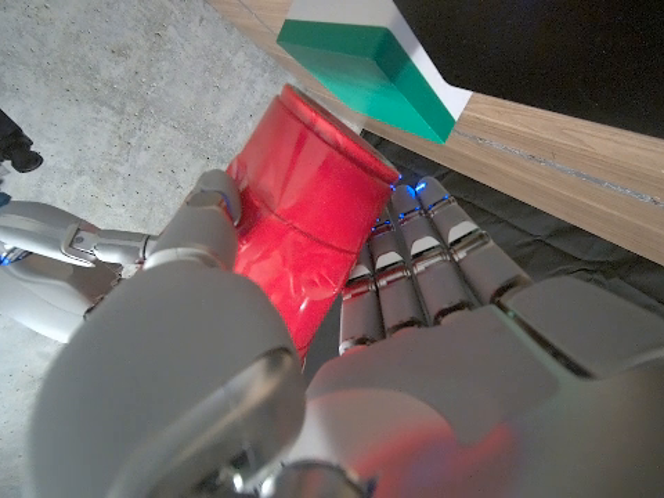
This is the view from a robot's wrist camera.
Q1. Say the depth of the point at (x=645, y=74).
A1. About 8.5 centimetres.

Q2. Please determine how far apart the point at (x=541, y=191) and the point at (x=595, y=21) are.
A2. About 52.0 centimetres.

Q3. How far off is the point at (x=508, y=29) from whoever took this picture?
A3. About 10.6 centimetres.

Q4. Depth comparison between the point at (x=595, y=21) and the point at (x=541, y=191): which is farther?
A4. The point at (x=541, y=191).

Q5. I want to know how far the point at (x=177, y=107) is from the point at (x=602, y=201).
A5. About 90.5 centimetres.

Q6. So is the point at (x=602, y=201) further from the camera than 90 centimetres, would you say? Write 1 for yes and 0 for no.
A6. 0

Q7. Let me know the depth of the point at (x=386, y=114).
A7. About 30.6 centimetres.

